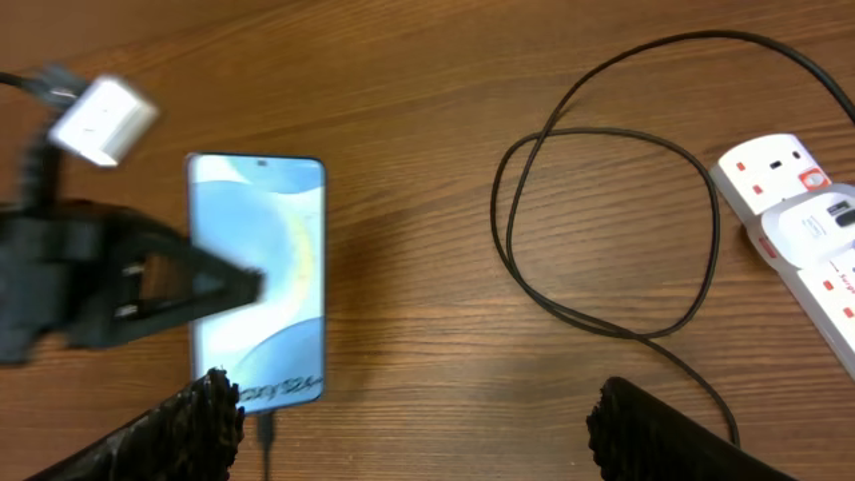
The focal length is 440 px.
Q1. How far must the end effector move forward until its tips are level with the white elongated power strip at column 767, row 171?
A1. Roughly 0.266 m

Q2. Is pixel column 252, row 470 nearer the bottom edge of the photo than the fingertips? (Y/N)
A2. Y

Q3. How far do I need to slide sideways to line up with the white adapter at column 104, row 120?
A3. Left: 0.144 m

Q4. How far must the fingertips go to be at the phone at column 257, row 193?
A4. Roughly 0.191 m

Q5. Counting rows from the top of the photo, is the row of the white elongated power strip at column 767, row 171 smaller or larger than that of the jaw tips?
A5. Smaller

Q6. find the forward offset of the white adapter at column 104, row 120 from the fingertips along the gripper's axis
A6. Roughly 0.125 m

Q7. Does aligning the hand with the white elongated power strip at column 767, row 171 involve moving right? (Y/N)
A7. Y

